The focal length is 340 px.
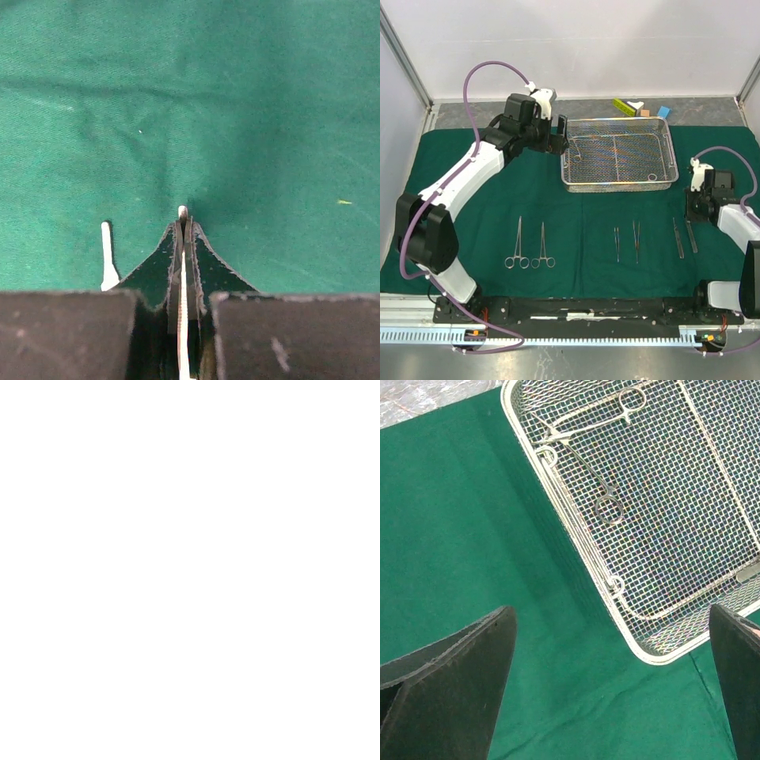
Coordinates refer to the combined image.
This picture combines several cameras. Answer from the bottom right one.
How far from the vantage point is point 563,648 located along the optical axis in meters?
0.321

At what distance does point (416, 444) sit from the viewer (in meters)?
0.320

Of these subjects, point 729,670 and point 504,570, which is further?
point 504,570

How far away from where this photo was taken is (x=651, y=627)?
326mm

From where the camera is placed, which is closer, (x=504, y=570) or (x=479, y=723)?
(x=479, y=723)

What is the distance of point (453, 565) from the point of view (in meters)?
0.318

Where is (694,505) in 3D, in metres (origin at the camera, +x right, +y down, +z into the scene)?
(0.126, -0.065, 0.333)

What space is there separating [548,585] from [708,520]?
0.567 feet

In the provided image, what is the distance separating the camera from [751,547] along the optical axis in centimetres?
33.2

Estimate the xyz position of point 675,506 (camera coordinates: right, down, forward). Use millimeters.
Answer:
(105, -62, 328)

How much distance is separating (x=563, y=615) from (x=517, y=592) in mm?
47

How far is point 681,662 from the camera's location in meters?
0.327

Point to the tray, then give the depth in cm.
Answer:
[655,522], 32.6 cm

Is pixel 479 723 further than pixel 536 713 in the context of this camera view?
No

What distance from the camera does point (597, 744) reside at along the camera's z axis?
1.050 feet

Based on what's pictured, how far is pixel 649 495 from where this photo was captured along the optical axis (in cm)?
32.6

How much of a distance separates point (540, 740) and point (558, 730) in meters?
0.018

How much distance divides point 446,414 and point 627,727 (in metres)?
0.333
